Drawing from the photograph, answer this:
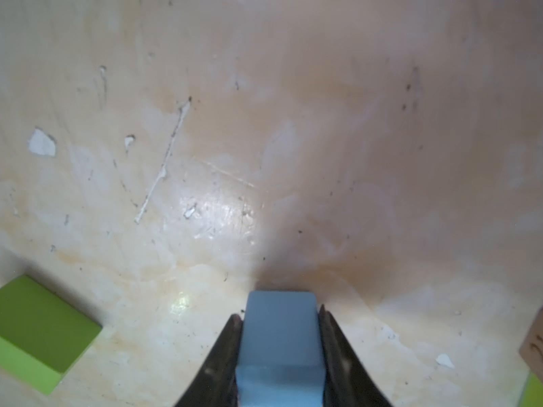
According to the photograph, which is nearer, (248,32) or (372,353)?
(248,32)

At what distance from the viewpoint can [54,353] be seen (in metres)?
0.119

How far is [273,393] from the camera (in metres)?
0.075

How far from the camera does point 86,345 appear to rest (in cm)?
12.8

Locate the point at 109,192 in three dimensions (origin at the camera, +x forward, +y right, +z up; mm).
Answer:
(102, -70, 5)

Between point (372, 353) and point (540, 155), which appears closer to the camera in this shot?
point (540, 155)

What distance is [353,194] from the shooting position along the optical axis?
85 millimetres

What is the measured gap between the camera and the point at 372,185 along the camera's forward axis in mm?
83

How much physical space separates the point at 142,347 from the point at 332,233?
0.129 meters

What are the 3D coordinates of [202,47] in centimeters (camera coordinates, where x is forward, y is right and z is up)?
(7.6, -2.3, 4.8)

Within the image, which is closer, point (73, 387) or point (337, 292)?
point (337, 292)

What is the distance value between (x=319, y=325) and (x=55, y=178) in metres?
0.128

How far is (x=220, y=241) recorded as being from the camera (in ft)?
0.336

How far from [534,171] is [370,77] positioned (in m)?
0.063

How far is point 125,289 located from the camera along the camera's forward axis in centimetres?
12.3

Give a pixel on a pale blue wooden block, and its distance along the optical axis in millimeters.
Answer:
(280,342), 81 millimeters

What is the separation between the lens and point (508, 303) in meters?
0.091

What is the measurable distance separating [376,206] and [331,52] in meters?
0.052
